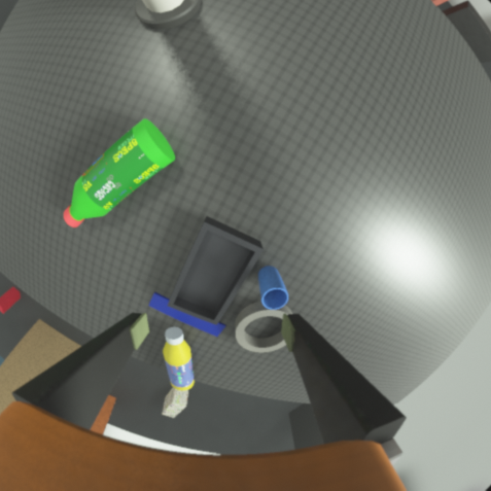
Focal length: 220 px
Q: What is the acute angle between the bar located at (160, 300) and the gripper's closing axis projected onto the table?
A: about 31°
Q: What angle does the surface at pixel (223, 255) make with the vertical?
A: about 90°
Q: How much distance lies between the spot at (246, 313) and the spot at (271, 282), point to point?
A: about 8.7 centimeters
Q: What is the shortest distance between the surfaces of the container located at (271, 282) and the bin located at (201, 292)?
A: about 2.0 centimeters
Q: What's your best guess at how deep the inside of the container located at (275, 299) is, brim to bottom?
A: about 5.8 centimeters
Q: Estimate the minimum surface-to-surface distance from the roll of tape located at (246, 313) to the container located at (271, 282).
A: about 3.1 centimeters
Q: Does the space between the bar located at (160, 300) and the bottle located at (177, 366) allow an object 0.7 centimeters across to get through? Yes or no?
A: yes
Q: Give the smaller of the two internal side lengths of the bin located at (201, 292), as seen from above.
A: about 6.6 centimeters
